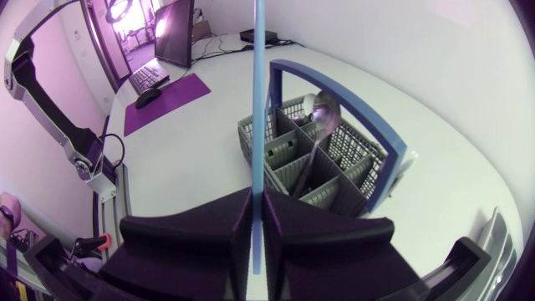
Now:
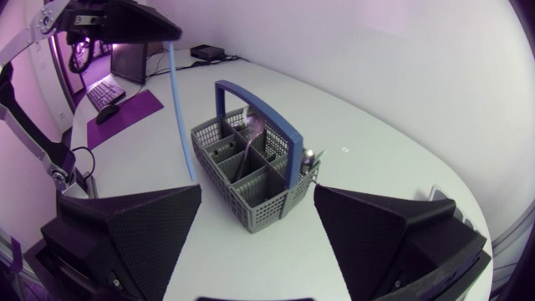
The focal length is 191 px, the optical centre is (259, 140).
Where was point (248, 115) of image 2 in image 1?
[316, 107]
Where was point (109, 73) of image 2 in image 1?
[153, 58]
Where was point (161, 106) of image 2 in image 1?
[208, 90]
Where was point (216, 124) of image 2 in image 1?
[270, 116]
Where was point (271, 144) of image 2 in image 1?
[339, 144]
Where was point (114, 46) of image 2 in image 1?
[157, 31]
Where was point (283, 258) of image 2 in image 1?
hidden
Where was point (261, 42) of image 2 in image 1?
[318, 26]
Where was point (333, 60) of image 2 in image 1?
[399, 50]
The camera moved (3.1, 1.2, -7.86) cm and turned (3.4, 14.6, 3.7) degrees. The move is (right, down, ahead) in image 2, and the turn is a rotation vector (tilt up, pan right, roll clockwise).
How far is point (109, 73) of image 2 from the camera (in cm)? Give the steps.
In image 1: (153, 58)
Lens distortion: too large to triangulate
Depth by eye ≈ 102.3 cm
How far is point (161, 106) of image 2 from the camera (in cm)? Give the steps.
In image 1: (208, 90)
Lens distortion: too large to triangulate
Depth by eye ≈ 65.6 cm
